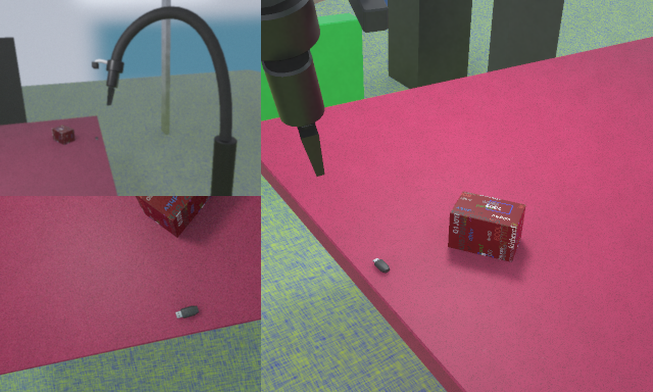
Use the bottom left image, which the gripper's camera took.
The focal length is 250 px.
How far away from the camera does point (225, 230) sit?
12.10 inches

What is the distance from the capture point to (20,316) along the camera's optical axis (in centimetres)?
37.5

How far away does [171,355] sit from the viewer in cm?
89.5

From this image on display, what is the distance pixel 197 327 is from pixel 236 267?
8.6 centimetres

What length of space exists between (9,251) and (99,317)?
0.615ft

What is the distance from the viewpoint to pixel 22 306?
0.376m

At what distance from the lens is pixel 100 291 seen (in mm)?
343

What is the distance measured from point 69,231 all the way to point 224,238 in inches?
8.44

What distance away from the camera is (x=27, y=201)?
1.294ft

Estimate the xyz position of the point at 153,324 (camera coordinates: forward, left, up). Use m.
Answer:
(0.318, -0.030, -0.040)

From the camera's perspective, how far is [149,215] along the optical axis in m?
0.325

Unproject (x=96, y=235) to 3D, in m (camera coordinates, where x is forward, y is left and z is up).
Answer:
(0.354, 0.048, 0.082)

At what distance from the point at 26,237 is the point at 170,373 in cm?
70.0

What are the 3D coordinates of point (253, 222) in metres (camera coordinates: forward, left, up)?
(0.300, -0.147, 0.085)

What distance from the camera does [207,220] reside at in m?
0.315

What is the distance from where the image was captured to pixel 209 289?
0.305 meters
